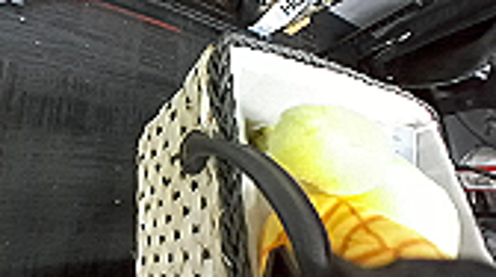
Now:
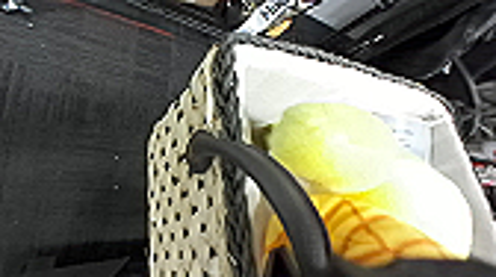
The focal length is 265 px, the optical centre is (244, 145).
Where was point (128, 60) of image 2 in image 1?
[131, 58]
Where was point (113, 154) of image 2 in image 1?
[115, 164]
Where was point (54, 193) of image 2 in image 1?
[50, 208]
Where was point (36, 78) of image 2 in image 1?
[30, 79]
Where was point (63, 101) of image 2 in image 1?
[60, 105]
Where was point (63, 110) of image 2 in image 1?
[60, 116]
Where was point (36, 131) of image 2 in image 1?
[30, 139]
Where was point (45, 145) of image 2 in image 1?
[40, 156]
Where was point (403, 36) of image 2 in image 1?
[433, 36]
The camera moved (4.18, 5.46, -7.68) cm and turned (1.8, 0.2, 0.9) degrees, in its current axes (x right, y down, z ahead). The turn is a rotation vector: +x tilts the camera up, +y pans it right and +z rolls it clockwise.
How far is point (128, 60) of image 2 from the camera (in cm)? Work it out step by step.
In image 1: (131, 58)
Lens distortion: small
Without the rotation = (131, 58) rotated by (-1.8, -0.2, -0.9) degrees = (130, 69)
Disparity in y = 69 - 60 = 9 px, too small to triangulate
Depth: about 90.2 cm
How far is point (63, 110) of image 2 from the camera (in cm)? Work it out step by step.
In image 1: (60, 116)
Lens distortion: small
Without the rotation = (60, 116) rotated by (-1.8, -0.2, -0.9) degrees = (59, 127)
Disparity in y = 127 - 110 = 17 px
Pixels from centre = 127 - 145 = -18 px
Depth = (focal length * move down - pixels from centre * move ahead) / disparity = (265 * 5.46 - (-18) * (-7.68)) / 17 = (1446.9 - 138.24) / 17 = 1308.66 / 17 = 77.0 cm
